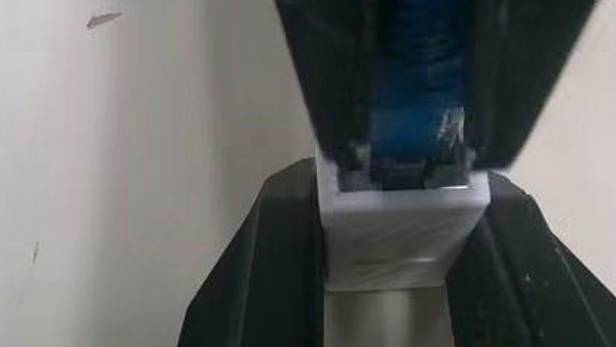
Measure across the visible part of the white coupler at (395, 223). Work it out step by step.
Real size ≈ 2.0 cm
Edge pixels: (322, 223), (477, 223)
Apparent size = 477 − 322 = 155 px
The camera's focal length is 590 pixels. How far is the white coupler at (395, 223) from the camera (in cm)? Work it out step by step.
Depth = focal length × real size ÷ apparent size = 590 × 2.0 ÷ 155 = 7.6 cm
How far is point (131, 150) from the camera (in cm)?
11.1
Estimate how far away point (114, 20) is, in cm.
12.4
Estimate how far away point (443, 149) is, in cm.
6.7
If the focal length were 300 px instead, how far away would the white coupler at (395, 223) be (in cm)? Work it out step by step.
Depth = focal length × real size ÷ apparent size = 300 × 2.0 ÷ 155 = 3.9 cm
